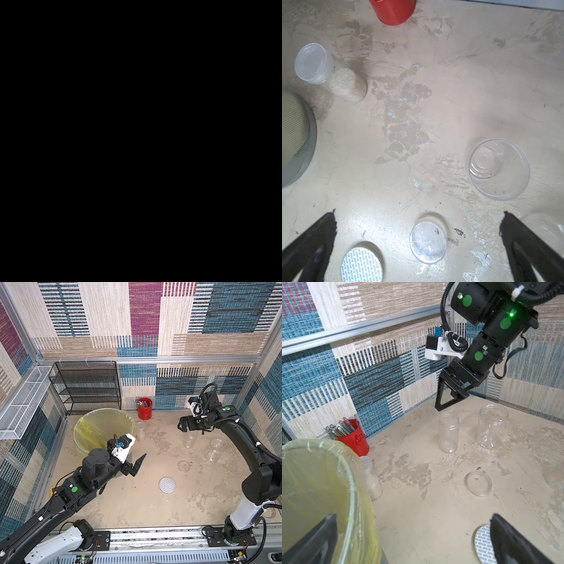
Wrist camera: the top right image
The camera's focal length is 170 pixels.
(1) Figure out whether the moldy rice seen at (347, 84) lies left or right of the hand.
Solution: left
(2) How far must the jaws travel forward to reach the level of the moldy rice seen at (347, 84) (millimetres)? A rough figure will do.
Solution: about 238 millimeters
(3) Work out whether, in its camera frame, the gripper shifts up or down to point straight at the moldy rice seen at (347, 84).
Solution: up
